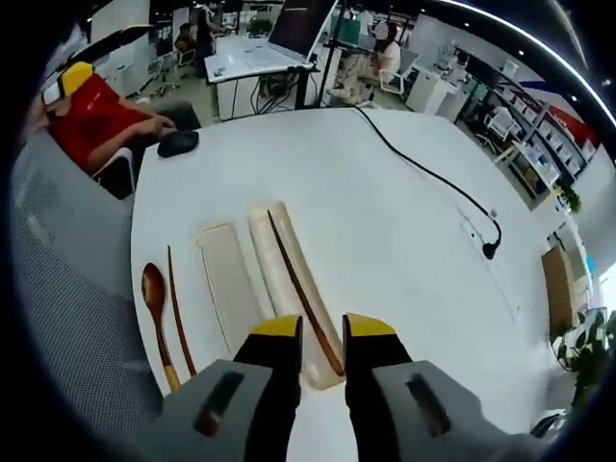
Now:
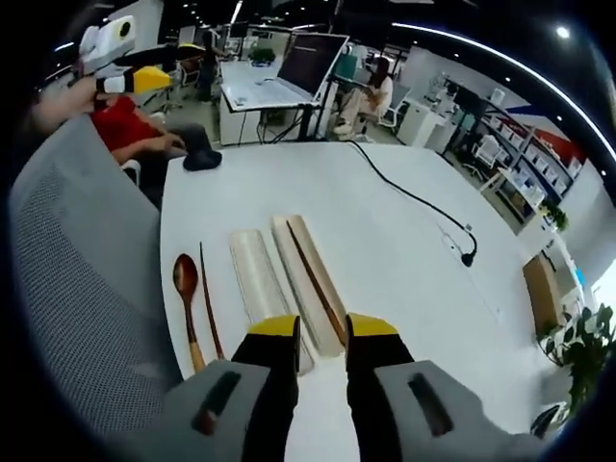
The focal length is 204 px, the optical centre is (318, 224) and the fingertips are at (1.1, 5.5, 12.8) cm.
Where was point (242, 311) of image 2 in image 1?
[214, 324]
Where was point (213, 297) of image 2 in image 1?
[182, 309]
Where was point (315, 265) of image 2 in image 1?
[298, 264]
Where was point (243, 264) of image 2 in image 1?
[214, 267]
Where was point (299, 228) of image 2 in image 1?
[282, 219]
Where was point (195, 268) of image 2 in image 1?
[162, 278]
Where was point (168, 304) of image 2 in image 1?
[140, 319]
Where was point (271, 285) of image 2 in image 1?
[246, 291]
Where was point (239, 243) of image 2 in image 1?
[210, 241]
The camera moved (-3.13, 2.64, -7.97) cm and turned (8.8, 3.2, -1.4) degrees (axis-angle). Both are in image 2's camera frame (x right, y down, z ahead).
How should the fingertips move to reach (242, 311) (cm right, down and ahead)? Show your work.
Match in image 1: (214, 324)
Lens distortion: too large to triangulate
Depth by eye ≈ 24.3 cm
Right of the camera ≈ -10.3 cm
Down from the camera ≈ 11.6 cm
Offset = (right, down, depth) - fingertips = (-10.3, 11.6, 24.3) - (1.1, 5.5, 12.8) = (-11.4, 6.1, 11.5) cm
Would closing now pinch that exact spot? no
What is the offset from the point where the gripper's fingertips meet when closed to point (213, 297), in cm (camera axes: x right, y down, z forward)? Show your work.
Match in image 1: (182, 309)
Lens distortion: too large to triangulate
Depth by eye ≈ 24.3 cm
Right of the camera ≈ -14.5 cm
Down from the camera ≈ 10.1 cm
Offset = (right, down, depth) - fingertips = (-14.5, 10.1, 24.3) - (1.1, 5.5, 12.8) = (-15.6, 4.6, 11.5) cm
Would closing now pinch that exact spot? no
